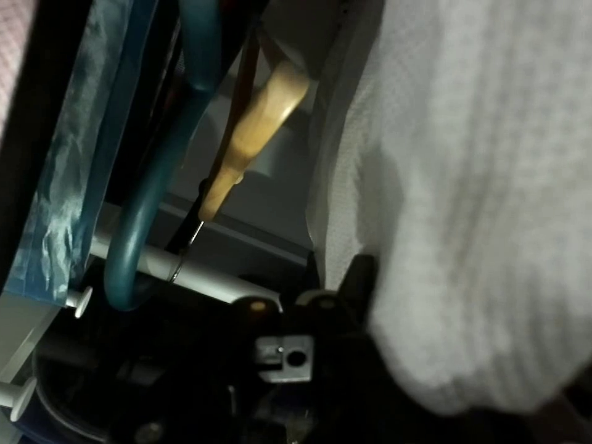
### For my depth test, please say which of pixel (129, 83) and pixel (250, 129) is the farther object.
pixel (129, 83)

### Please compute the straight-line distance between pixel (84, 68) and pixel (211, 29). (in inches)
2.2 inches

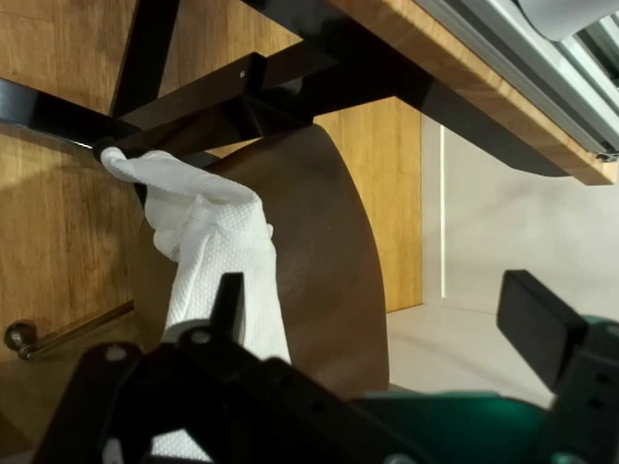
### For my depth test, please say which of pixel (193, 72) and pixel (46, 338) is the farther object.
pixel (193, 72)

### Please compute the straight-line distance between pixel (14, 435) and the curved brown leather-like chair at (324, 258). (in inches)
28.0 inches

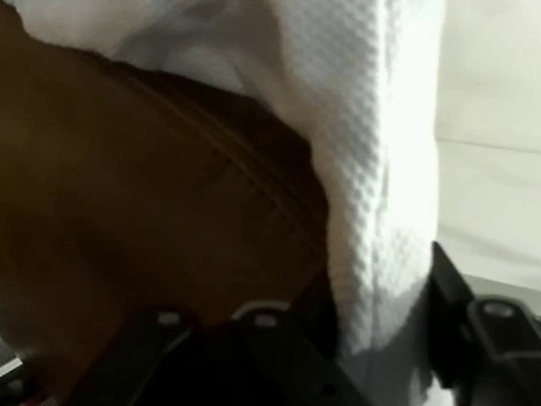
### For my depth test, please say which of pixel (423, 329) and pixel (525, 52) is the farther object.
pixel (525, 52)

### Please compute the straight-line distance between pixel (362, 2) and the shirt at (384, 121). (in inches)
1.0 inches

